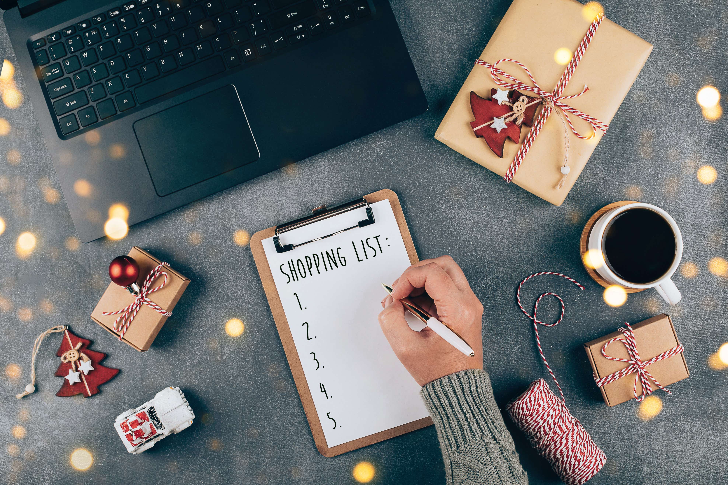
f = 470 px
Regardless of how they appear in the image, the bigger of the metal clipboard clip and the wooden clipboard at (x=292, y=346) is the wooden clipboard.
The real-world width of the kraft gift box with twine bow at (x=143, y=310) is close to 7 cm.
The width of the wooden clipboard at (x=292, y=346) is 16 cm.
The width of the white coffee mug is 8 cm.
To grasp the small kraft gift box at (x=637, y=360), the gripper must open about 9 cm.
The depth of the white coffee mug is 44 cm.
